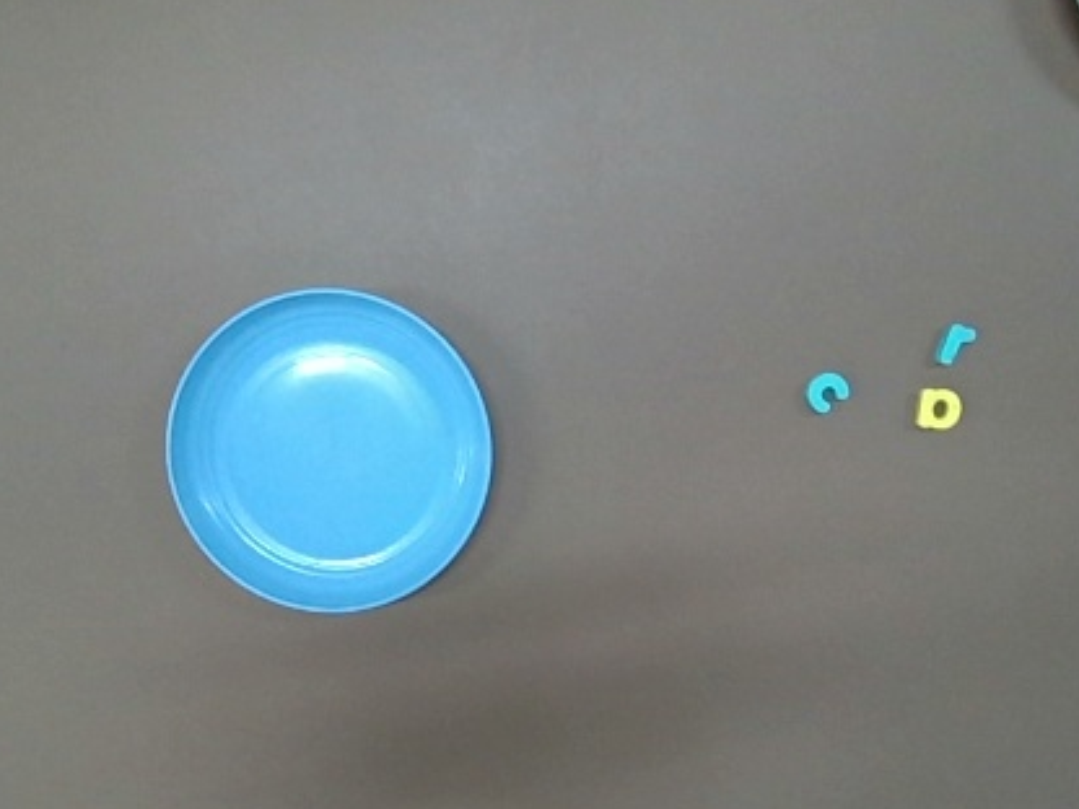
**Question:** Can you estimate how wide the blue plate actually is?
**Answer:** 20.0 centimeters.

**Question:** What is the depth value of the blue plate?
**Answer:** 62.8 centimeters.

